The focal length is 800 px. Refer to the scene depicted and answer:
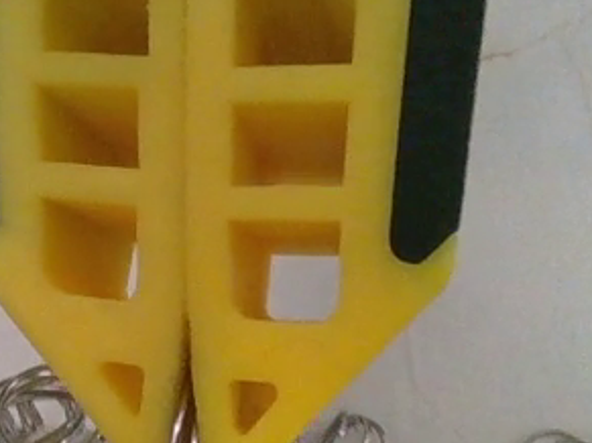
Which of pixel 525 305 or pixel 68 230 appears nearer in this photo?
pixel 68 230

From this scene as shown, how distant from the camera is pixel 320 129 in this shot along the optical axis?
0.260 ft

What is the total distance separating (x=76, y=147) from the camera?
8.3 centimetres

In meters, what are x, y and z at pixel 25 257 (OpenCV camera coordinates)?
(-0.028, 0.004, 0.081)

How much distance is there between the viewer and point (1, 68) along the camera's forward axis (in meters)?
0.077

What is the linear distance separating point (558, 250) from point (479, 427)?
57 millimetres

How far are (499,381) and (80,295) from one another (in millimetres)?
177

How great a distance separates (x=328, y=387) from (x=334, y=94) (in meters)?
0.029

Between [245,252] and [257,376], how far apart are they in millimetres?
13

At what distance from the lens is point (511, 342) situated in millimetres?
240

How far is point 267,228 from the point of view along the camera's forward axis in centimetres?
7.9

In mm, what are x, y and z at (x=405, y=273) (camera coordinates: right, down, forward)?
(10, 5, 78)

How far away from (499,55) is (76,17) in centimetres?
20.7

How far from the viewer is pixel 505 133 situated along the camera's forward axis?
0.852 feet

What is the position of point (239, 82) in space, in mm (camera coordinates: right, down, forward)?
(-5, -13, 74)

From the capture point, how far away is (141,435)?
0.271ft

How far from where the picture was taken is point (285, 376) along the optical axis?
0.264 feet

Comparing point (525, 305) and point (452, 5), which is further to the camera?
point (525, 305)

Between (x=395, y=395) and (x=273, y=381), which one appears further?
(x=395, y=395)

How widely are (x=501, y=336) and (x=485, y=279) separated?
0.68 inches

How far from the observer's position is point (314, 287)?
247mm
